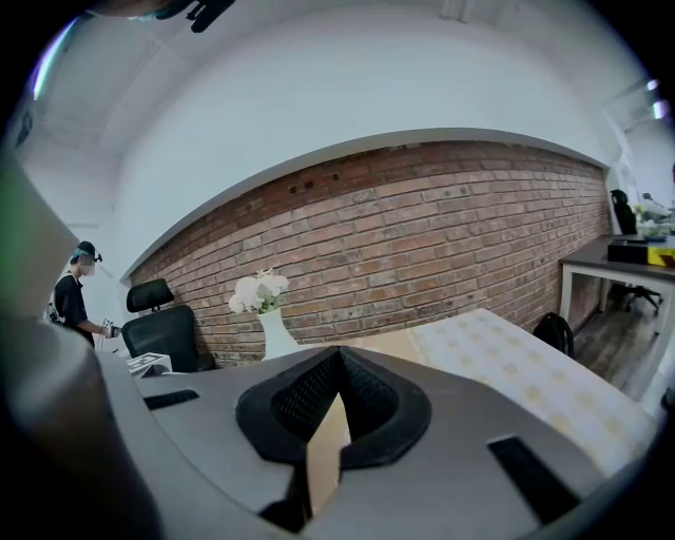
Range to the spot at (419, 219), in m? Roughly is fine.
0.60 metres
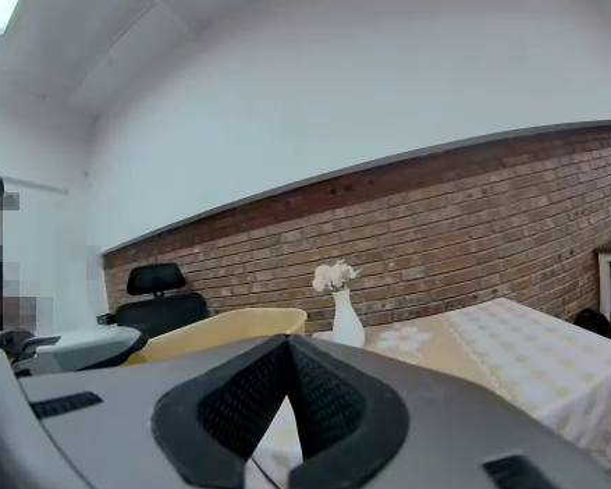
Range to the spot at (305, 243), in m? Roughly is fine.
1.08 metres
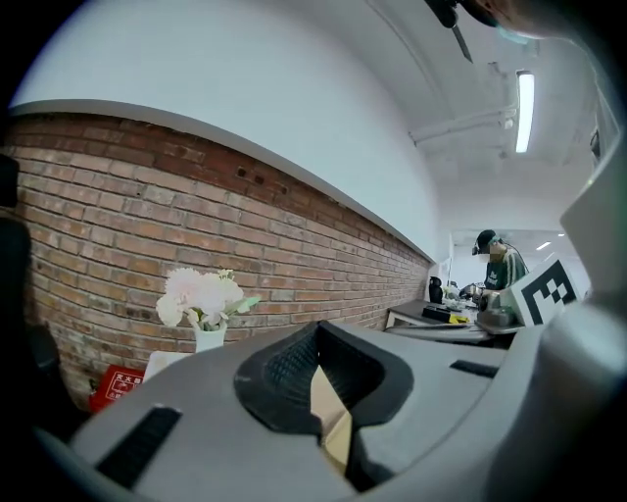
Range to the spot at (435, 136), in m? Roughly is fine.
1.26 metres
